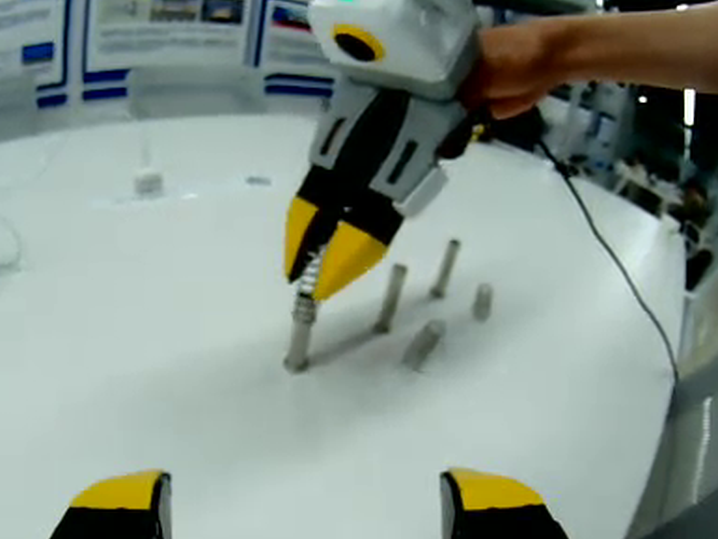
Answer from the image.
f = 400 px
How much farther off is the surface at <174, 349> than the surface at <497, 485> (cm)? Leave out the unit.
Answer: 15.5
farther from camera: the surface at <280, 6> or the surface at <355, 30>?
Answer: surface at <280, 6>
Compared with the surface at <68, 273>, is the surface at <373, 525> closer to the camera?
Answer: yes
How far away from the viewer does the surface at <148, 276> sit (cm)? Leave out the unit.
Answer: 31.0
